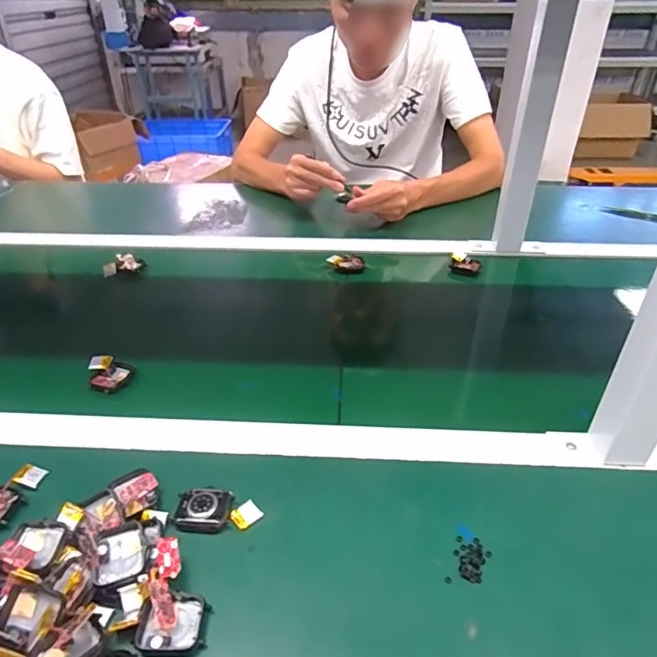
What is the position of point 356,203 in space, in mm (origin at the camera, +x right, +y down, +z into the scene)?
(48, -214, 855)

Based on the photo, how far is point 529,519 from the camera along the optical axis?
0.413 meters

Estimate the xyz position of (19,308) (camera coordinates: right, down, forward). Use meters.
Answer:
(-0.818, -0.053, 1.320)

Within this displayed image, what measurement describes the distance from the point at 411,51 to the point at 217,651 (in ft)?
3.412

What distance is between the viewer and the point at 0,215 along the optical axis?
3.464ft

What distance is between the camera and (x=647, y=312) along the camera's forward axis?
1.299 ft

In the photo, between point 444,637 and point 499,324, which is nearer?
point 444,637

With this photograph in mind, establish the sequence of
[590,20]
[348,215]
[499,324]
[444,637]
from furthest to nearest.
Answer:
[590,20] > [348,215] > [499,324] > [444,637]

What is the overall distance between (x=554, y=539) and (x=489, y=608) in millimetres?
84

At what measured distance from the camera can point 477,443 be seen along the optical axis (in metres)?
0.482

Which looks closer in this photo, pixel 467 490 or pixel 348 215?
pixel 467 490

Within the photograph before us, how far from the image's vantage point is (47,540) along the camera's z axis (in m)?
0.388

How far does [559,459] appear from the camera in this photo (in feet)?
1.520

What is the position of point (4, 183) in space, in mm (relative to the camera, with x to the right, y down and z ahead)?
(-684, -306, 1054)

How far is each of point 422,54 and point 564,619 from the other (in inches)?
38.77

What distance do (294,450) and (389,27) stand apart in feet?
2.422

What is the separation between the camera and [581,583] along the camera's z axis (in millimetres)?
376

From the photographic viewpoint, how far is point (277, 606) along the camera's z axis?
0.361m

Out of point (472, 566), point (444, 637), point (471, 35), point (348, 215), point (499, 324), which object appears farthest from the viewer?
point (471, 35)

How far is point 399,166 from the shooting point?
113.2cm

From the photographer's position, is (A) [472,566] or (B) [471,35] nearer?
(A) [472,566]

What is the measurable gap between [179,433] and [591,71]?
257.3 centimetres

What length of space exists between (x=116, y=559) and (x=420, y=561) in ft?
0.744
